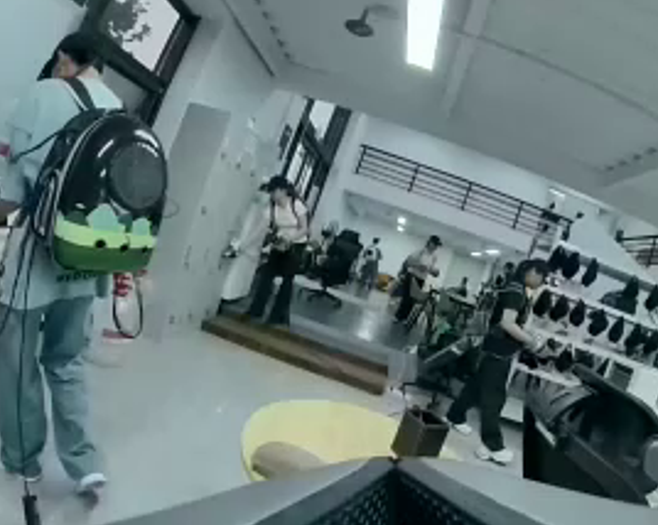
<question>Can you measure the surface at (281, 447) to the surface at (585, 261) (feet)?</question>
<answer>Around 11.1 ft.</answer>
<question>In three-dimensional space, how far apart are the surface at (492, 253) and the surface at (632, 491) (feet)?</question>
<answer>Roughly 16.4 ft.</answer>
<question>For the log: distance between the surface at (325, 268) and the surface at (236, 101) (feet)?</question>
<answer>They're about 8.9 ft apart.</answer>
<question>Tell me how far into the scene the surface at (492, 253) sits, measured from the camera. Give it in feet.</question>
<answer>I'd say 16.3 ft.</answer>
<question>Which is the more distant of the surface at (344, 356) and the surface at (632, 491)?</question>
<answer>The farther one is the surface at (344, 356).</answer>
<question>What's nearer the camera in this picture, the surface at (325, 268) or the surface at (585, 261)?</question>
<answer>The surface at (585, 261) is nearer the lens.</answer>
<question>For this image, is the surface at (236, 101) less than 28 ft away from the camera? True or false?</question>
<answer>True</answer>
